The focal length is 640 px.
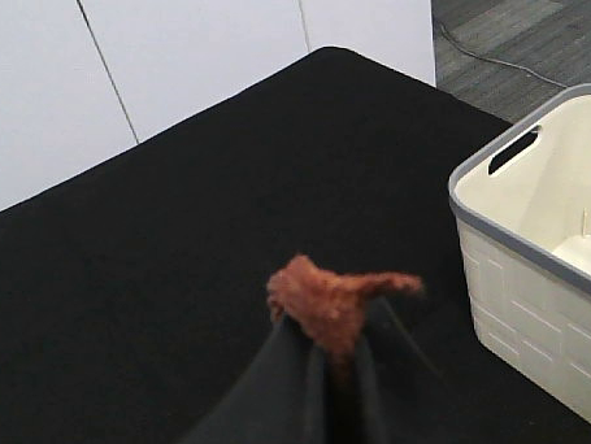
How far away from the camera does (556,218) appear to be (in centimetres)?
74.7

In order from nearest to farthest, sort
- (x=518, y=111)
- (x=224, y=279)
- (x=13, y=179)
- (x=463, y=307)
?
(x=463, y=307) < (x=224, y=279) < (x=13, y=179) < (x=518, y=111)

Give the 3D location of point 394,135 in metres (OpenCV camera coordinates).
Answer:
(0.157, -0.137, 1.007)

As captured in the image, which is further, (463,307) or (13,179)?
(13,179)

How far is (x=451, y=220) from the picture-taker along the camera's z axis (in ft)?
2.769

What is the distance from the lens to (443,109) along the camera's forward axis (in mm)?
1031

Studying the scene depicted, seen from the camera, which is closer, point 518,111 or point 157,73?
point 157,73

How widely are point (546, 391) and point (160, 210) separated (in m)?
0.590

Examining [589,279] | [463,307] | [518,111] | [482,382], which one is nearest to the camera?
[589,279]

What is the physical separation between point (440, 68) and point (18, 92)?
1.742 m

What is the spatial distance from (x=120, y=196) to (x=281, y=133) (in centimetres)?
27.7

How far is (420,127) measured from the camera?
3.304ft

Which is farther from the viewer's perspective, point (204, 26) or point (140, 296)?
point (204, 26)

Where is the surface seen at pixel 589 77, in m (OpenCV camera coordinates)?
(1.018, -0.500, 2.147)

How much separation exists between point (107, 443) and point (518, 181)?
511mm

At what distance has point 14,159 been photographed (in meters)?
1.046

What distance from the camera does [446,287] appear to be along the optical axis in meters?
0.763

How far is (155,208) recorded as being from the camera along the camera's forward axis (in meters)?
0.987

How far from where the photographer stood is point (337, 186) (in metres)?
0.940

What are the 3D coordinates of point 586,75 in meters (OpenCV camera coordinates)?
(1.014, -0.507, 2.157)

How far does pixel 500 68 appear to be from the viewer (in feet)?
7.531

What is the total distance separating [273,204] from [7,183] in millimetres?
445

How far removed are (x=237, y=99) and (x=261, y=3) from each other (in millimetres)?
188
